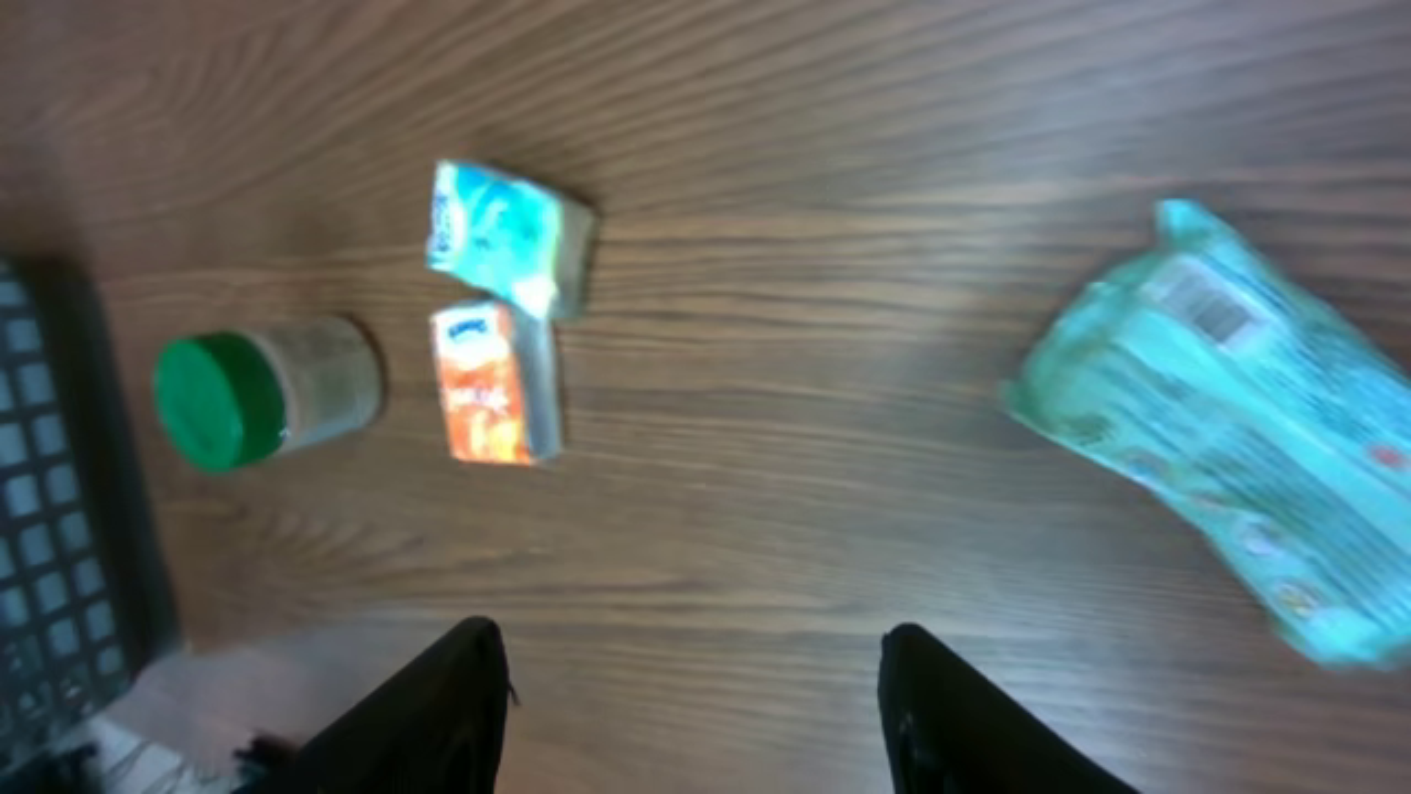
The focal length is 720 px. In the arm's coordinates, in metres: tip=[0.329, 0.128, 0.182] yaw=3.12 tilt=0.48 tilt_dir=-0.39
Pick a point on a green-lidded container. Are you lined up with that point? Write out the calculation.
Green-lidded container: at (267, 389)
Going straight down, the gripper lands at: (932, 370)
Offset right in the image: about -0.289 m
Offset up in the image: about -0.027 m
Image right, in the arm's axes = (cos(yaw), sin(yaw)) = (cos(3.12), sin(3.12)) = (-1.000, 0.022)
Image up, in the arm's axes = (-sin(yaw), cos(yaw)) = (-0.022, -1.000)
Move = offset right * image right + offset up * image up = -0.289 * (-1.000, 0.022) + (-0.027) * (-0.022, -1.000) = (0.290, 0.021) m
Goal = tip + move = (0.329, 0.128) + (0.290, 0.021) = (0.619, 0.149) m
Distance to move = sqrt(0.290^2 + 0.021^2) = 0.291 m
Lined up (within 0.02 m)? 0.291 >= 0.02, so no
